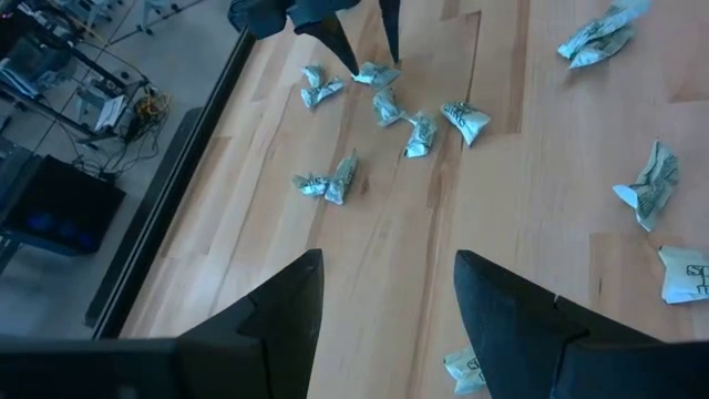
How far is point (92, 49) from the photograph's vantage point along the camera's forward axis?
3137mm

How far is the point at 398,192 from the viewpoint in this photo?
11.93 inches

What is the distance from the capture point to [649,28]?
0.259 meters

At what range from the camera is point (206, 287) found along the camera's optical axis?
1.197ft

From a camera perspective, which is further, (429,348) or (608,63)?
(608,63)

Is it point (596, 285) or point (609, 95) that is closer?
point (596, 285)

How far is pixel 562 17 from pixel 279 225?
31.3 cm

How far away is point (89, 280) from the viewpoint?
2.174m

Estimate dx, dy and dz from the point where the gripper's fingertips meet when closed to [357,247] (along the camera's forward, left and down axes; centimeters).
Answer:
(18.8, 1.0, 1.8)

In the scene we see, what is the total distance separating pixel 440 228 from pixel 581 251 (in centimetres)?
9.1

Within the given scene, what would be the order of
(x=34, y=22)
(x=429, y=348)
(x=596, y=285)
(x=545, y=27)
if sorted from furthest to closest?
(x=34, y=22) > (x=545, y=27) > (x=429, y=348) > (x=596, y=285)

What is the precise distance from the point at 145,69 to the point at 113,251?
1.989 m

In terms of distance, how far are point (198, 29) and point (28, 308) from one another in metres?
2.519

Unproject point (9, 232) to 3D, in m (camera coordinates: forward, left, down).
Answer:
(1.948, 1.910, 0.162)

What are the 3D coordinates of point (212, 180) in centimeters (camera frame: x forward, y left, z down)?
(44.9, 18.3, -2.8)

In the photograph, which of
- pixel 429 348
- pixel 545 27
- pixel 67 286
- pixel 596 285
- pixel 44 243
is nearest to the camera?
pixel 596 285

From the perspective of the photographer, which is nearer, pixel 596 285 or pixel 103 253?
pixel 596 285

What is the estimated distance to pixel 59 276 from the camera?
239.0 cm

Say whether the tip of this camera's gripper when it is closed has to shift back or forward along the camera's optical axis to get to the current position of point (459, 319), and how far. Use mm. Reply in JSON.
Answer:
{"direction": "forward", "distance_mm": 123}

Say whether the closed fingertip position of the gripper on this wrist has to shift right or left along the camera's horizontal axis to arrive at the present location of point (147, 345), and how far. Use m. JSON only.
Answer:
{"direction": "left", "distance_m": 0.031}

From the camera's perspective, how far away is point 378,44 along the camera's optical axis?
1.336 ft

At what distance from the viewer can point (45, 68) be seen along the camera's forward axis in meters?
2.896

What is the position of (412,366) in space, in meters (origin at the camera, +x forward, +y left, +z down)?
(0.234, -0.036, 0.107)

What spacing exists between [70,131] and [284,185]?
342.7 cm

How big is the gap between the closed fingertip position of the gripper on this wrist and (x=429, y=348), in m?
0.151

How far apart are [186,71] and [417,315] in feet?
10.530

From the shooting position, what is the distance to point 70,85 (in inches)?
119.62
